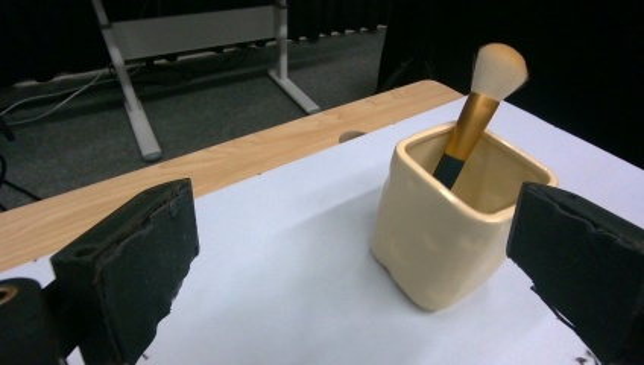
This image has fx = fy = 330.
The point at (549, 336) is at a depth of 244 millimetres.
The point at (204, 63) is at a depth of 1955 millimetres.
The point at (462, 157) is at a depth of 233 millimetres.
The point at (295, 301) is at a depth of 251 millimetres.
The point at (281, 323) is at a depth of 238 millimetres.
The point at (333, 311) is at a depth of 248 millimetres.
